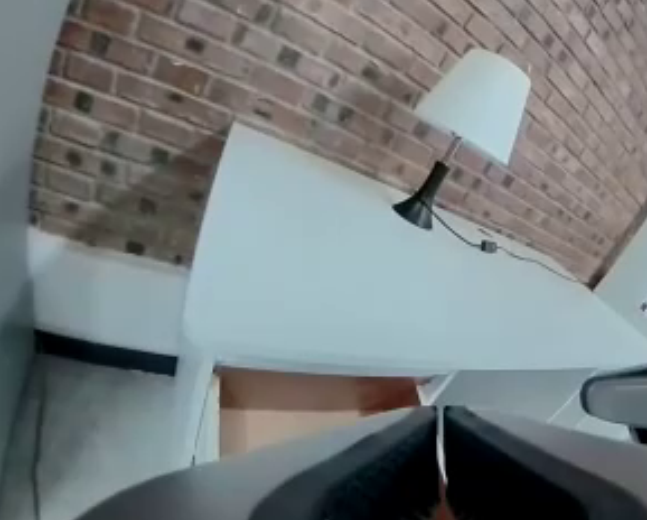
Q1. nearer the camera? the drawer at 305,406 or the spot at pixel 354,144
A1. The drawer at 305,406

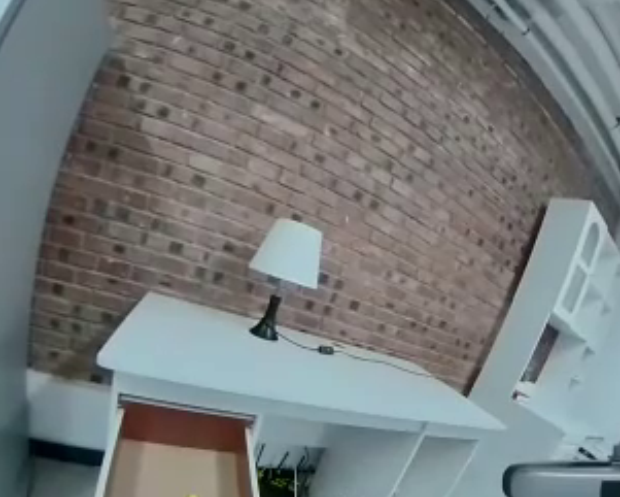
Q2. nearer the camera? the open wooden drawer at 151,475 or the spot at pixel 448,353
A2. The open wooden drawer at 151,475

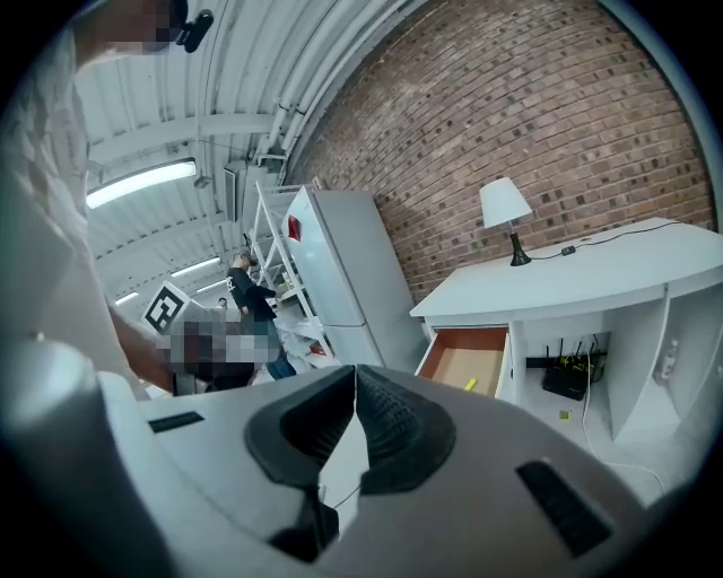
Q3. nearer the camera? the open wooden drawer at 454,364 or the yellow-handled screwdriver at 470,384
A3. The yellow-handled screwdriver

